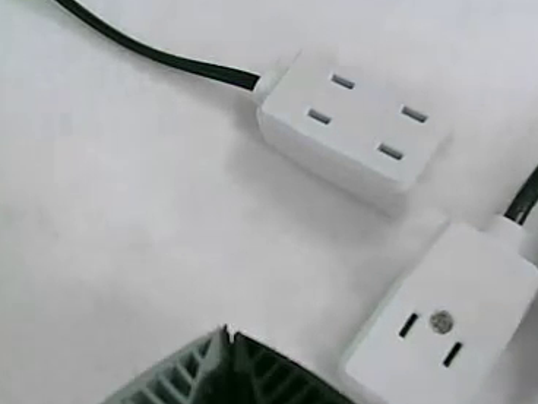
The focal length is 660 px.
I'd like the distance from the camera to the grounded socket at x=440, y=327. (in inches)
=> The grounded socket at x=440, y=327 sits about 5.5 in away.
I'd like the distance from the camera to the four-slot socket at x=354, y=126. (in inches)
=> The four-slot socket at x=354, y=126 sits about 6.1 in away.
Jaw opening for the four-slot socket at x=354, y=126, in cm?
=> Something like 2.5 cm.
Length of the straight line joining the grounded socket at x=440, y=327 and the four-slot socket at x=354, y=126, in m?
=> Looks like 0.049 m.
